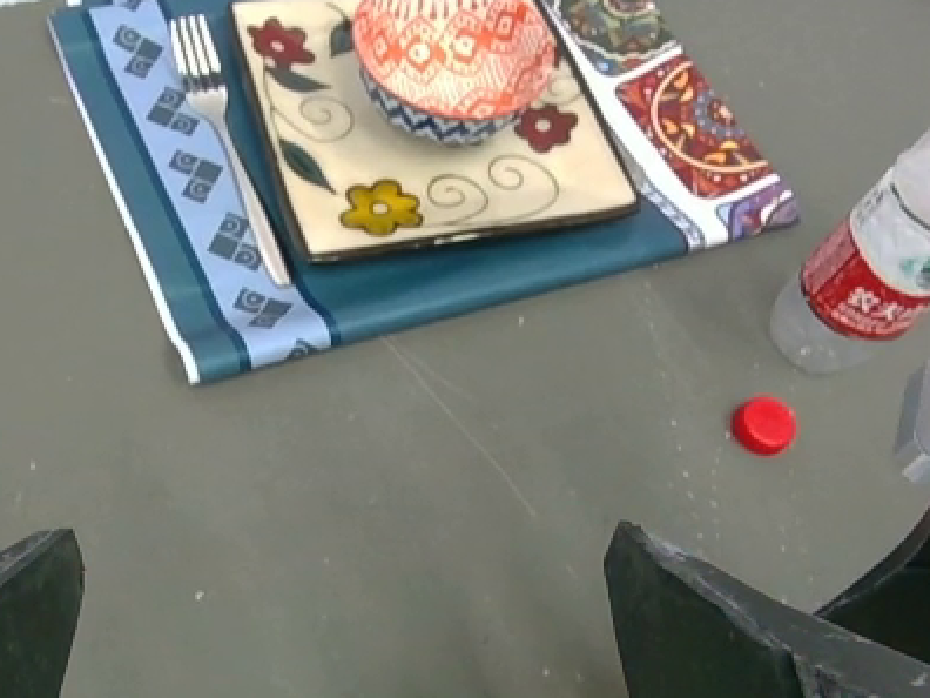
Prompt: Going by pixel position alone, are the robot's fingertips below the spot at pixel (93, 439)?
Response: yes

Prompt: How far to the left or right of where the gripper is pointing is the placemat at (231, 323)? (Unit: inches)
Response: 2.3 to the left

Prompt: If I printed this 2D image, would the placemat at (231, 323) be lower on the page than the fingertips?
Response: no

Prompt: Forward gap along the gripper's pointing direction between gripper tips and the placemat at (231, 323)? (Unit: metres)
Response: 0.284

